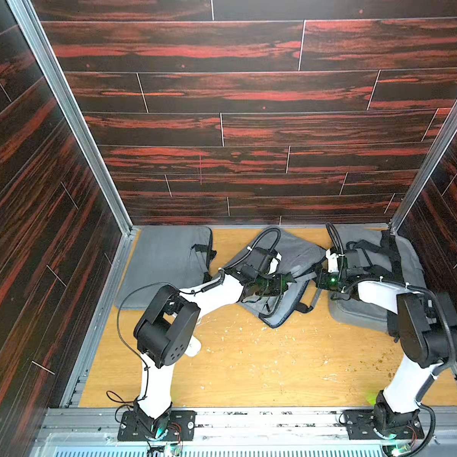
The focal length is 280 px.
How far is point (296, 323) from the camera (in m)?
0.943
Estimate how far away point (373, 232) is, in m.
1.116
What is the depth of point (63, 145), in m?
0.843
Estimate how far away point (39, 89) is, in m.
0.747
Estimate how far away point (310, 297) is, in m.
0.992
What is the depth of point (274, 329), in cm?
91.2
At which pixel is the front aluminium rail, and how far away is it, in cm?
(224, 432), 74.9 cm
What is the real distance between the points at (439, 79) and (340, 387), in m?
0.937
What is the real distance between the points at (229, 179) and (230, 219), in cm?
20.9
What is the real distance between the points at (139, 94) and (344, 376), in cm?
102.9
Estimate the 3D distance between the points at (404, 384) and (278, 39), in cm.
87.8
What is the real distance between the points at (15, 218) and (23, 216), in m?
0.027
